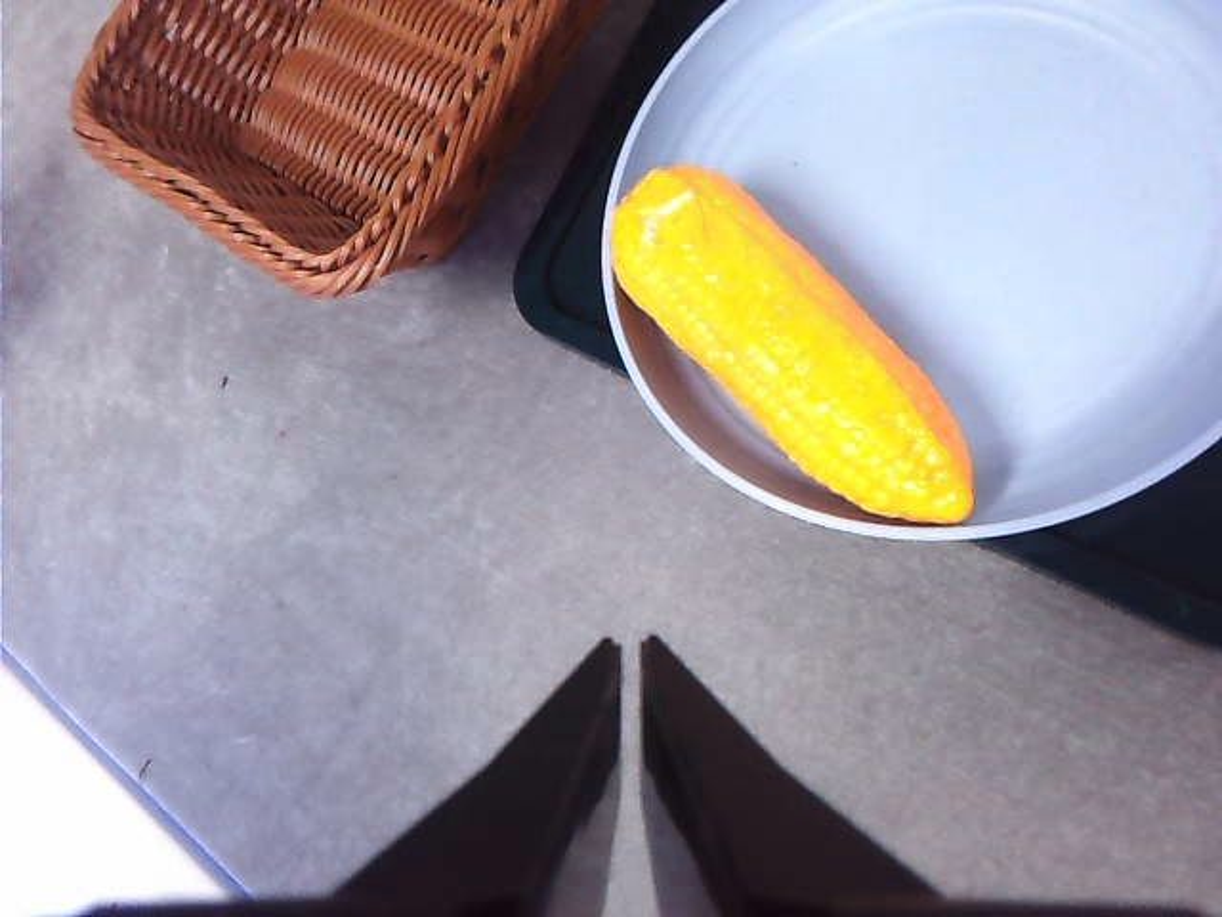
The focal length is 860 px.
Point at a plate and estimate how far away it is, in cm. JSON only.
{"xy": [999, 170], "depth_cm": 26.4}
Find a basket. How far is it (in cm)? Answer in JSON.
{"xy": [333, 134], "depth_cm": 35.5}
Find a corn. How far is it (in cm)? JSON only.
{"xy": [749, 304], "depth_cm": 23.9}
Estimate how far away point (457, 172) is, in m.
0.273
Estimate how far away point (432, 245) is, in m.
0.310
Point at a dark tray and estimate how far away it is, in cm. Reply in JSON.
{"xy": [1148, 553], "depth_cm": 23.1}
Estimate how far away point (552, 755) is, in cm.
8.6
